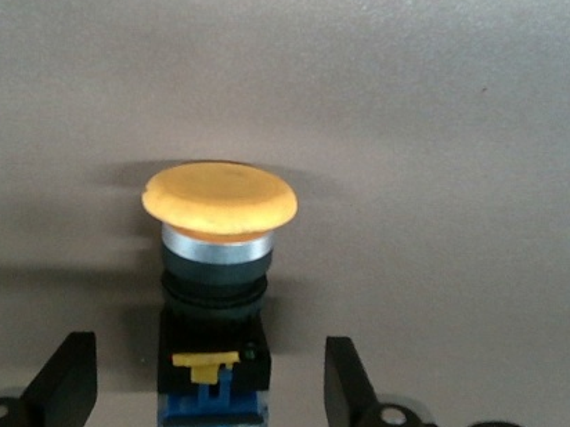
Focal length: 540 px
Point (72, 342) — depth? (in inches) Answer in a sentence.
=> The distance from the camera to point (72, 342) comes out to 5.8 inches.
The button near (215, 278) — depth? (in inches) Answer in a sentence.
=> The distance from the camera to the button near (215, 278) comes out to 5.1 inches.
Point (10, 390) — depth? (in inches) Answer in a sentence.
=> The distance from the camera to point (10, 390) comes out to 6.6 inches.
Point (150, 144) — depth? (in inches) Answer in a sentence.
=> The distance from the camera to point (150, 144) comes out to 5.7 inches.
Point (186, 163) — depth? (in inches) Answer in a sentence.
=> The distance from the camera to point (186, 163) comes out to 5.9 inches.
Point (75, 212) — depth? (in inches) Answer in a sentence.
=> The distance from the camera to point (75, 212) comes out to 5.9 inches.
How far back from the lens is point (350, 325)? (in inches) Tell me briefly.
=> The camera depth at point (350, 325) is 7.2 inches.
